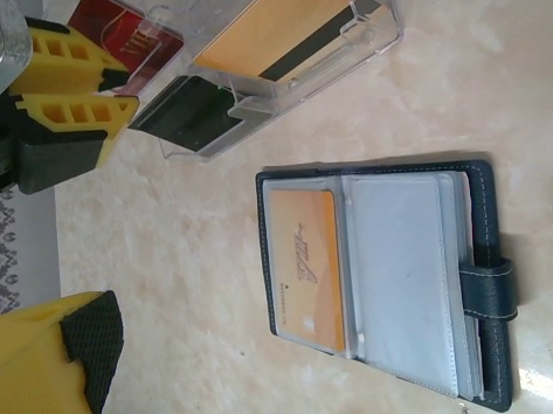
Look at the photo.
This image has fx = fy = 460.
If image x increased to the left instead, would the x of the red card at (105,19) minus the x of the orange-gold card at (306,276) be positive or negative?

positive

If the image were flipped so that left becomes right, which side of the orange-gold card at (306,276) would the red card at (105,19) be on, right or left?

right

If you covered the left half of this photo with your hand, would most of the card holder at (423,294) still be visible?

yes

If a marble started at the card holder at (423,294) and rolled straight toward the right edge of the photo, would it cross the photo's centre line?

no

